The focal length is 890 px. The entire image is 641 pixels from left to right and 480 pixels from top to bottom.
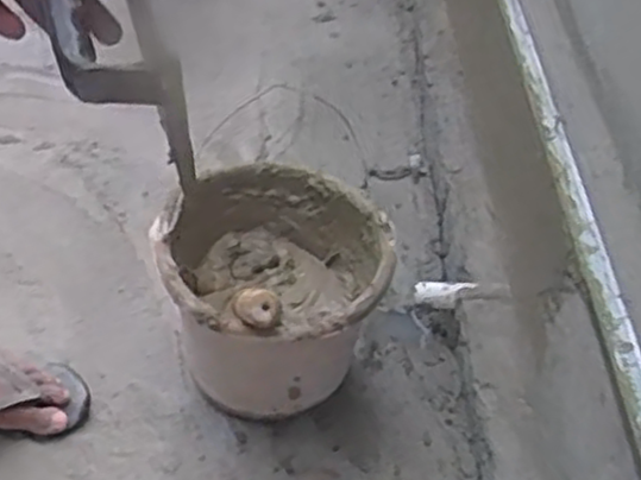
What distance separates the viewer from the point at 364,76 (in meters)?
1.507

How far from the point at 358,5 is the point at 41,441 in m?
1.056

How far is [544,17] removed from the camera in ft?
3.936

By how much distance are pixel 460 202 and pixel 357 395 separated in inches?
12.31

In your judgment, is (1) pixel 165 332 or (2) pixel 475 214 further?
(2) pixel 475 214

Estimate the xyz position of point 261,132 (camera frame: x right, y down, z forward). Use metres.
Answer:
(-0.093, -0.165, 1.369)

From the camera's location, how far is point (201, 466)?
90.8 centimetres

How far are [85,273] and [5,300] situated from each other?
103 mm

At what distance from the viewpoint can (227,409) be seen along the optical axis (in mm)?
958

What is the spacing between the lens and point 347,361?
3.298 ft

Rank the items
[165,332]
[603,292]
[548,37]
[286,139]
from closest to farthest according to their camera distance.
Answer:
[603,292] → [165,332] → [548,37] → [286,139]

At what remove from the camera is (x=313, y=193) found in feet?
3.334

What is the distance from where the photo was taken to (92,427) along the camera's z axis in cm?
94.3

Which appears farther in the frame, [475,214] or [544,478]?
[475,214]

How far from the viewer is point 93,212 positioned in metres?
1.221

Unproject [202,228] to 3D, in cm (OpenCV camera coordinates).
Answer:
(-13.2, -1.2, 98.2)

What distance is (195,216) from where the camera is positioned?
984 mm

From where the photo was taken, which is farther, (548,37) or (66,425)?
(548,37)

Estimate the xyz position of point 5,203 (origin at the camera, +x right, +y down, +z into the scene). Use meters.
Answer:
(-0.448, -0.051, 1.240)

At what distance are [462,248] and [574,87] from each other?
0.230 meters

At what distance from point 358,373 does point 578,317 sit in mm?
309

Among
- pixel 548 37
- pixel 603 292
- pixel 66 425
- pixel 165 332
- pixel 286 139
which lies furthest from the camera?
pixel 286 139

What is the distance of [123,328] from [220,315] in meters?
0.261
